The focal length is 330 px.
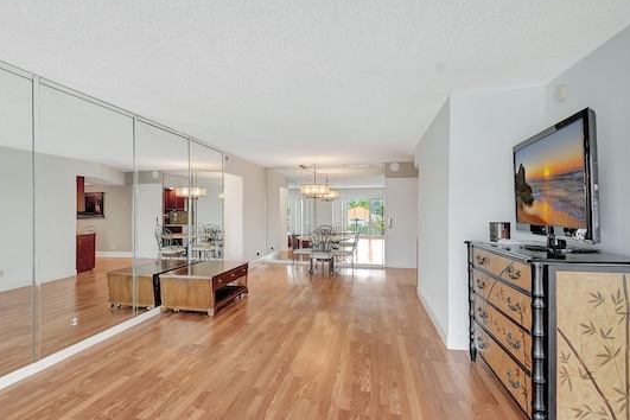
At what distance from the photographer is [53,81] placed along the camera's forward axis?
2.88 meters

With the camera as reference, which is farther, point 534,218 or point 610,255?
point 534,218

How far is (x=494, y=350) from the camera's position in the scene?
2.50m

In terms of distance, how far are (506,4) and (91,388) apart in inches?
147

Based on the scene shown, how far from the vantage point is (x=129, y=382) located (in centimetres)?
248

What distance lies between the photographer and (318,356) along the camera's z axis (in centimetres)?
305

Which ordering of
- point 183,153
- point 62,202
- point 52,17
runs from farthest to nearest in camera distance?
point 183,153, point 62,202, point 52,17

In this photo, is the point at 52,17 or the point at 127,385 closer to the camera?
the point at 52,17

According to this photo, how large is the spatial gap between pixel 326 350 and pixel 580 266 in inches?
84.4

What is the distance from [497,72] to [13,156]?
412cm

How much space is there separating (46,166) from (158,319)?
2191mm

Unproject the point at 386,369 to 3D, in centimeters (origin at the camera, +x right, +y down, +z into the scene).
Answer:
(59, 136, 283)

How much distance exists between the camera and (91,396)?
7.44 ft

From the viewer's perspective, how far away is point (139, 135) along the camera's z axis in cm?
403

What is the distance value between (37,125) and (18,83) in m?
0.35

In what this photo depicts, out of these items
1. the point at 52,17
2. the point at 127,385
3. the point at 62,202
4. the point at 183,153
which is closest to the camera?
the point at 52,17

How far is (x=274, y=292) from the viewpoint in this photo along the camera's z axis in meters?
5.52

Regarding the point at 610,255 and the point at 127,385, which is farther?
the point at 127,385

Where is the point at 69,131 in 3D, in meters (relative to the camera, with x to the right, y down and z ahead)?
(-2.43, -0.77, 3.13)

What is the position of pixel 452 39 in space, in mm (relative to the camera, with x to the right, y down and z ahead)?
(915, -1142, 2329)

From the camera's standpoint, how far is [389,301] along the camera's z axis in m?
5.06

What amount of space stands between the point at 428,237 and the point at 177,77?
11.7 ft

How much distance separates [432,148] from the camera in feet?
14.4
